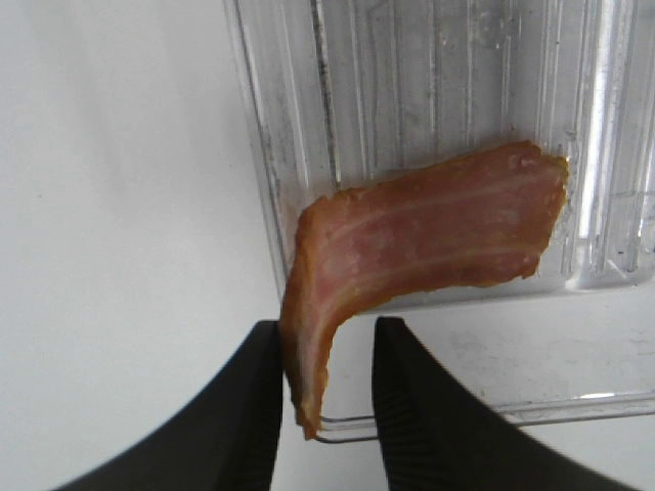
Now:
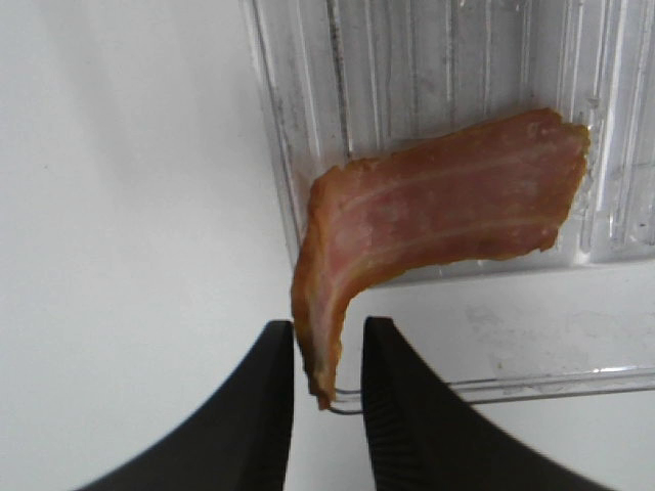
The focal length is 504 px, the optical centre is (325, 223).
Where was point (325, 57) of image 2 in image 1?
[313, 92]
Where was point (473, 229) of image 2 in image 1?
[457, 257]
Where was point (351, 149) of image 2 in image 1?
[339, 180]
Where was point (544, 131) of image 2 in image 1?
[525, 162]
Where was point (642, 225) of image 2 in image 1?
[620, 252]
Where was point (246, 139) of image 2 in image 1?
[235, 169]
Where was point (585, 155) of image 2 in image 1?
[564, 186]
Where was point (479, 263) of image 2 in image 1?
[463, 289]
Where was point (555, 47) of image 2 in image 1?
[533, 84]
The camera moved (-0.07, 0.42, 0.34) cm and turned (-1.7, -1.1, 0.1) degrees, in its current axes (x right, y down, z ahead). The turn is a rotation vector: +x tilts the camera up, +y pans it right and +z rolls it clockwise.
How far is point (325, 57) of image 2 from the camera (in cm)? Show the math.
In image 1: (313, 92)
Lens distortion: small
With the camera's turn undone = (313, 92) rotated by (1.7, 1.1, -0.1) degrees = (322, 76)
Shift in y = 76 - 57 = 19 px
Pixels from centre = 76 - 223 = -147 px
Depth = (focal length * move down - pixels from centre * move ahead) / shift = (504 * 0.42 - (-147) * 0.34) / 19 = (211.68 - (-49.98)) / 19 = 261.66 / 19 = 13.8 cm
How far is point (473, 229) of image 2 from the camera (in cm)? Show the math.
In image 1: (457, 257)
Lens distortion: small
With the camera's turn undone = (457, 257) rotated by (1.7, 1.1, -0.1) degrees = (467, 242)
Shift in y = 242 - 229 = 13 px
Pixels from centre = 242 - 223 = 19 px
Depth = (focal length * move down - pixels from centre * move ahead) / shift = (504 * 0.42 - 19 * 0.34) / 13 = (211.68 - 6.46) / 13 = 205.22 / 13 = 15.8 cm
